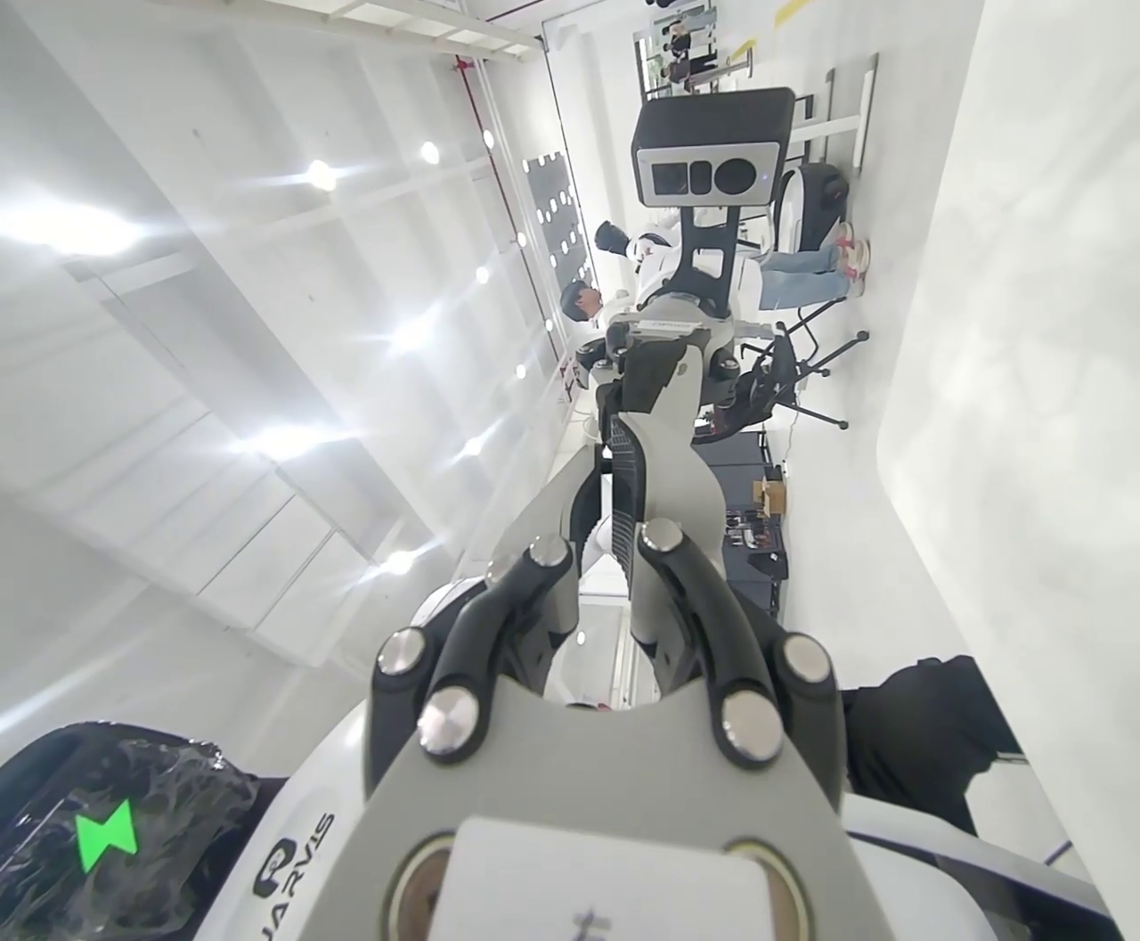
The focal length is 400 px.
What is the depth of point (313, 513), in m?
3.725
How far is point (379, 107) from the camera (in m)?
4.269
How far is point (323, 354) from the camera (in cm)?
364.6
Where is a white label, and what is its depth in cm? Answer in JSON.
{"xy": [517, 880], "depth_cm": 4.6}
